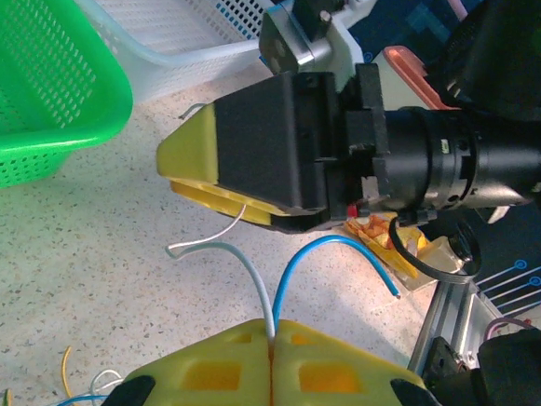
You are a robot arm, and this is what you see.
nearer the camera, the surface at <352, 168> or the surface at <88, 263>	the surface at <352, 168>
the black block @ <276, 138> compared to the surface at <209, 331>, nearer	the black block @ <276, 138>
distance camera to the surface at <464, 204>	18.4 cm
